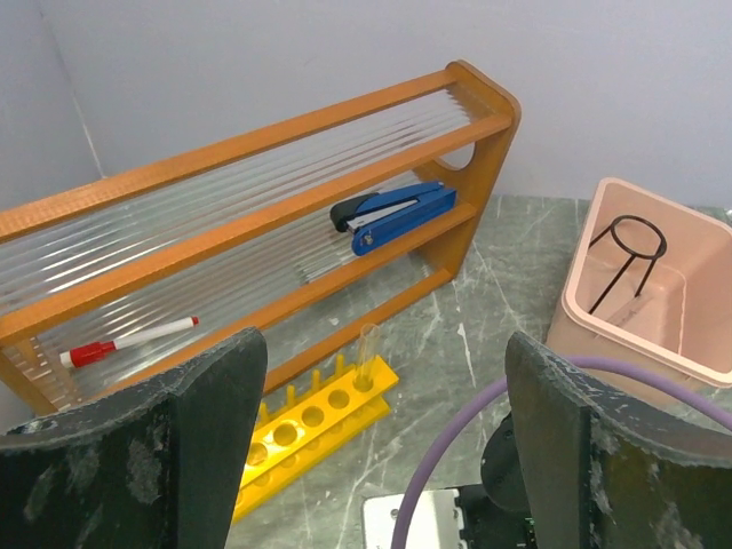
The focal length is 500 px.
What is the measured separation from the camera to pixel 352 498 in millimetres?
541

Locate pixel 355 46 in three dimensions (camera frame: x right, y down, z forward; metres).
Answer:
(-0.013, -0.306, 0.664)

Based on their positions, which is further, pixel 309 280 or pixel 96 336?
pixel 309 280

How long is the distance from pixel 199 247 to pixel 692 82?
76.6 centimetres

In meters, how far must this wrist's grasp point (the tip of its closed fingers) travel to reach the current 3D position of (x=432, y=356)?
0.53

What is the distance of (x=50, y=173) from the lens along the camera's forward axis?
0.64m

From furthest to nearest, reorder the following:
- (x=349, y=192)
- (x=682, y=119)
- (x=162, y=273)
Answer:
1. (x=682, y=119)
2. (x=349, y=192)
3. (x=162, y=273)

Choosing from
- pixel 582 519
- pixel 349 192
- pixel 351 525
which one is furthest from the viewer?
pixel 351 525

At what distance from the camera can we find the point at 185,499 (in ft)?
0.32

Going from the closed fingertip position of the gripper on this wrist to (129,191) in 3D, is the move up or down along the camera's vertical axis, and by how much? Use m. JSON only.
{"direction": "up", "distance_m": 0.081}

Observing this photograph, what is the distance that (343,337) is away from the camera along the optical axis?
2.101 ft

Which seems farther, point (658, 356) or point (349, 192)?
point (658, 356)

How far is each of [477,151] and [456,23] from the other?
204 millimetres

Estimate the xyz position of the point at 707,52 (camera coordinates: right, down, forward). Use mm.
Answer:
(499, -326, 678)

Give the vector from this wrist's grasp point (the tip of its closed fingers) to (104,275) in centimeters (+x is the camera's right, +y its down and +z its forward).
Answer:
(-18.0, -1.8, 19.3)

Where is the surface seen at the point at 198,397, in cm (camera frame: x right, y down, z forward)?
(-3.3, 2.5, 10.1)

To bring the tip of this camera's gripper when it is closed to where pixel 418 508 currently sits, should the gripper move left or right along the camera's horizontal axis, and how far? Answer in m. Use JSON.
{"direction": "right", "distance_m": 0.025}

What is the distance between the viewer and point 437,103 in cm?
56.2

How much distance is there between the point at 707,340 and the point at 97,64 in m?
0.88

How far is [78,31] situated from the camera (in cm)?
64.0

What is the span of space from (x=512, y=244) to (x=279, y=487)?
0.52m

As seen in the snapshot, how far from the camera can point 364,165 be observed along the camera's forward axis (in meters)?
0.45

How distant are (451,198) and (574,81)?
309 mm

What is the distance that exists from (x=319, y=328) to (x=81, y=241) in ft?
1.10

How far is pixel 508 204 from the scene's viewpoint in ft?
2.83

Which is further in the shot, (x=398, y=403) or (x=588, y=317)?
(x=398, y=403)

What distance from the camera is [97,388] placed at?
0.45m
